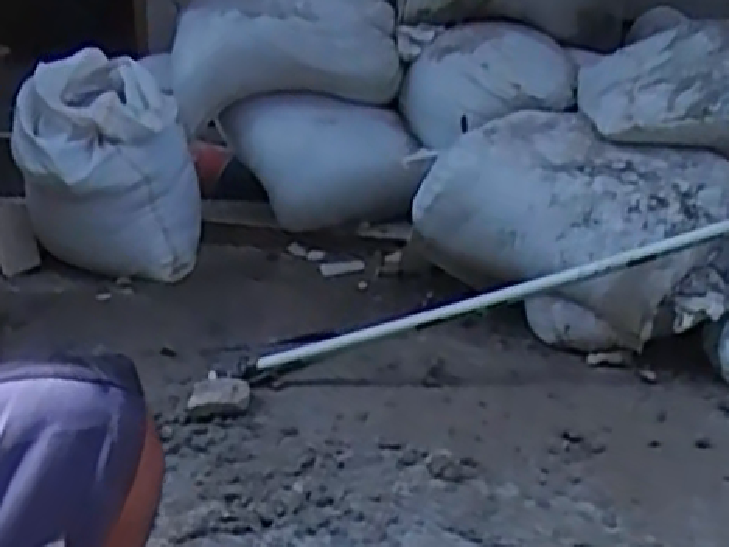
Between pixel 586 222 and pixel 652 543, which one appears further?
pixel 586 222

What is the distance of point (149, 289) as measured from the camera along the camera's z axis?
73.84 inches

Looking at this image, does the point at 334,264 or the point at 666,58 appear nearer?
the point at 666,58

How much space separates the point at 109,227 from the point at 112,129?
0.574 feet

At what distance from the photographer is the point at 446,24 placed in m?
1.97

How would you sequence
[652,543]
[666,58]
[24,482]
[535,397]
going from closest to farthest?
[24,482] < [652,543] < [535,397] < [666,58]

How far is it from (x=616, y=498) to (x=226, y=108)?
120.4 centimetres

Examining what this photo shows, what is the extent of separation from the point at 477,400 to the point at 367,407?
6.22 inches

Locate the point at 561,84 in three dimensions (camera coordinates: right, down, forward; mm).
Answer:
(347, -332, 1803)

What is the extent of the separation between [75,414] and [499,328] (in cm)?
115.0

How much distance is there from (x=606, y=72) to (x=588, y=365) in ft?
1.94

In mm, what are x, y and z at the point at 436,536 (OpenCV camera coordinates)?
(79, 293, 1142)

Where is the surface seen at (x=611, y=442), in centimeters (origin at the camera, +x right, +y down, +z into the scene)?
(31.3, 21.4, 130.0)

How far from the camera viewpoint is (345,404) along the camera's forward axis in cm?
142.7

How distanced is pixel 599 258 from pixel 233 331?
64.7 centimetres

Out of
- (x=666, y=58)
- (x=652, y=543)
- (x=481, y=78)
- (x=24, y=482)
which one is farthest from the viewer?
(x=481, y=78)

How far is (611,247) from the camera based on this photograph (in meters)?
1.46

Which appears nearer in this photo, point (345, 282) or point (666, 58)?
point (666, 58)

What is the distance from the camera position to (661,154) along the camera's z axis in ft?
4.96

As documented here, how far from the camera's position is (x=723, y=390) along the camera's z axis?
138.4 cm

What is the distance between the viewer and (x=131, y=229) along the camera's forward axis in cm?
186.1

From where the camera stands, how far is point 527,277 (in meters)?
1.50

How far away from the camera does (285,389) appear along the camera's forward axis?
1.48 meters
